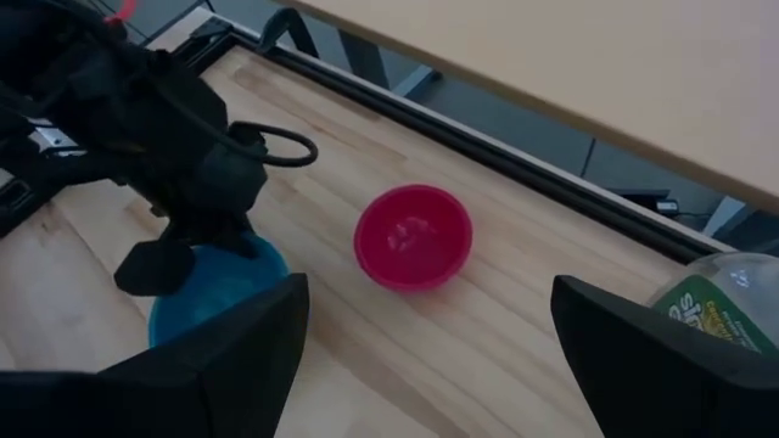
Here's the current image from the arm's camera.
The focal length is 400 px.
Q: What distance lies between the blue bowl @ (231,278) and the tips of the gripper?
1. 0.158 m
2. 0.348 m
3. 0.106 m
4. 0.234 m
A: 2
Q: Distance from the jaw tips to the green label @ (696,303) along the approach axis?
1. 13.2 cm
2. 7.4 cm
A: 1
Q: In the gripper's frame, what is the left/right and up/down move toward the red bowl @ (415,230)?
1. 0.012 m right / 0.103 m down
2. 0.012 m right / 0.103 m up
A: 1
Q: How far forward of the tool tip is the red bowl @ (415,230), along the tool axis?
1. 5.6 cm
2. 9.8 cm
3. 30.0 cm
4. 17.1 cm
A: 3
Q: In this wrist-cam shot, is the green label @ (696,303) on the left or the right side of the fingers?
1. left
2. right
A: 2
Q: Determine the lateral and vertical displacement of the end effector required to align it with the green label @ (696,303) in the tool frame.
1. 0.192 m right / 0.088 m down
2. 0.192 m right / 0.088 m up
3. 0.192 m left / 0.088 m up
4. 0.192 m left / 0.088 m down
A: 1
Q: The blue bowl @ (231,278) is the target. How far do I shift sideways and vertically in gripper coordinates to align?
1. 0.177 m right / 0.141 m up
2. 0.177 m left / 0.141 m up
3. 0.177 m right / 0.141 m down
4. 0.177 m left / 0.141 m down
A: 4
